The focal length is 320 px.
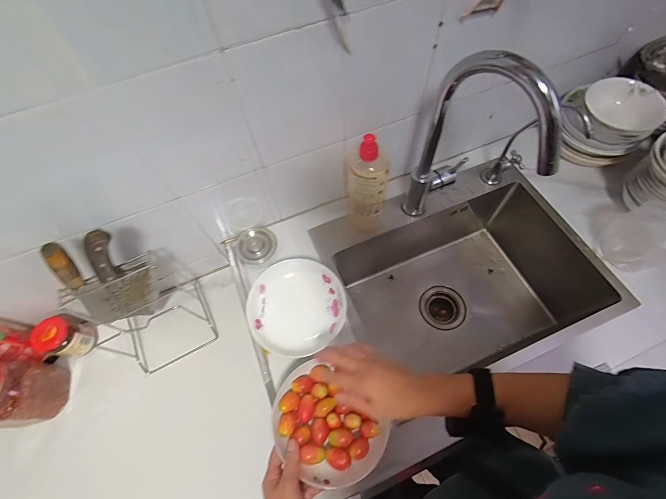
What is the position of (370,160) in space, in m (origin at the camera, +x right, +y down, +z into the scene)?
(0.060, -0.144, 0.518)

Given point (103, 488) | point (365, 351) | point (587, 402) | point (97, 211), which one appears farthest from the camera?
point (103, 488)

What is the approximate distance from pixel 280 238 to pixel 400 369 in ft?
1.49

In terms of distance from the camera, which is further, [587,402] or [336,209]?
[336,209]

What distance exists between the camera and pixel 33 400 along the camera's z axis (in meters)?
0.57

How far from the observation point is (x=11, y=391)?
564 millimetres

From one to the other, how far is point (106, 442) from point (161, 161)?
623mm

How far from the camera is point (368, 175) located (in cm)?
53.3

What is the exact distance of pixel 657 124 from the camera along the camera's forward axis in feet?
2.45

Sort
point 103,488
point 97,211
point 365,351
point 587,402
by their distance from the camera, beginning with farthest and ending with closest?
point 103,488 → point 97,211 → point 365,351 → point 587,402

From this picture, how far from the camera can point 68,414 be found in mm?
658

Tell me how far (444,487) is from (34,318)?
0.86 meters

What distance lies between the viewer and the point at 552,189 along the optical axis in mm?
711

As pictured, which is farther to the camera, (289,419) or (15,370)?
(15,370)

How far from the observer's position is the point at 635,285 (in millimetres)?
598

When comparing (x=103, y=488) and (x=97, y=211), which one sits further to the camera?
(x=103, y=488)

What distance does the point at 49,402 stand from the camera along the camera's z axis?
60.0 centimetres

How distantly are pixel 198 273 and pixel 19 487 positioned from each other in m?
0.49

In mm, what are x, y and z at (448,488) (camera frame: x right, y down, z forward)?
(146, 304, 407)

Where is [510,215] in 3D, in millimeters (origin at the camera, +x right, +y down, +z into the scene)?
(453, -87, 816)

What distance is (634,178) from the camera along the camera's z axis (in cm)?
66.0

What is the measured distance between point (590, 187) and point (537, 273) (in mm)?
236

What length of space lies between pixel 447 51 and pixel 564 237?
1.526 ft
